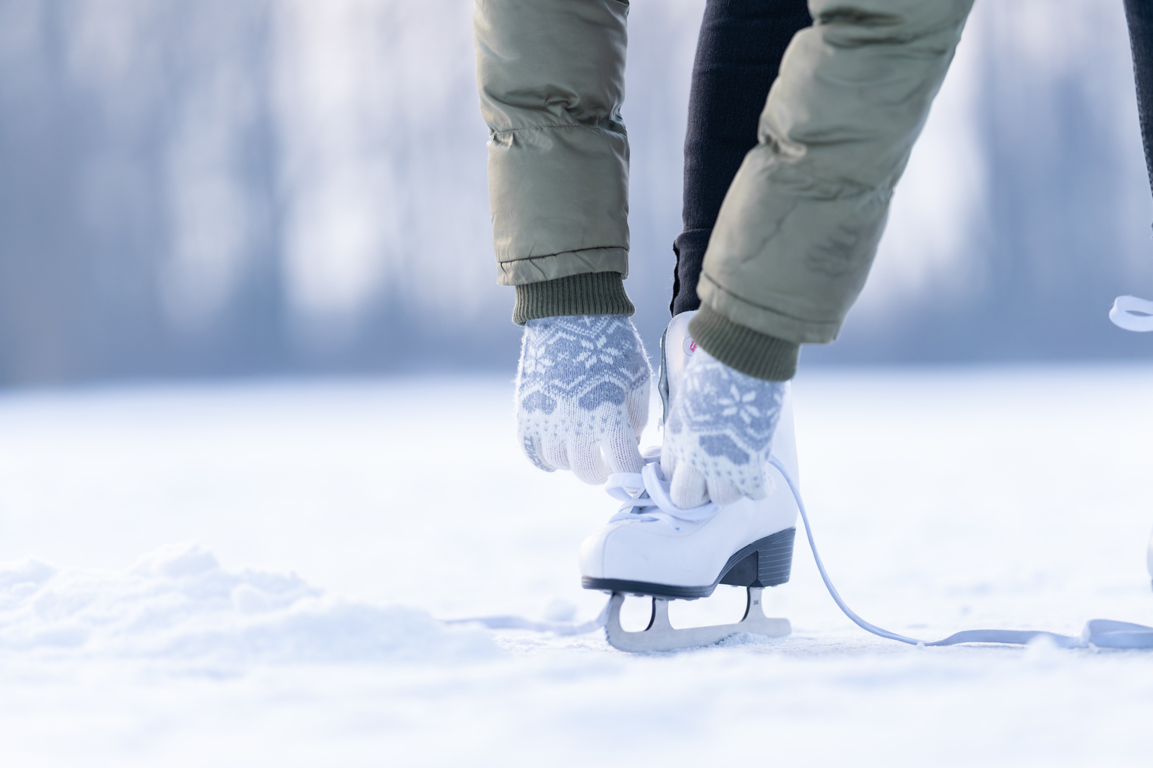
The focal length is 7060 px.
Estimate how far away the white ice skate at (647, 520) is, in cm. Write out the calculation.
Endpoints: (690, 311), (664, 651)
Actual span ≈ 27.0 cm
Span in the image = √((690 - 664)² + (651 - 311)²) = 341 px
Distance from the camera = focal length · actual span / span in the image = 7060 · 27.0 / 341 = 559.0 cm
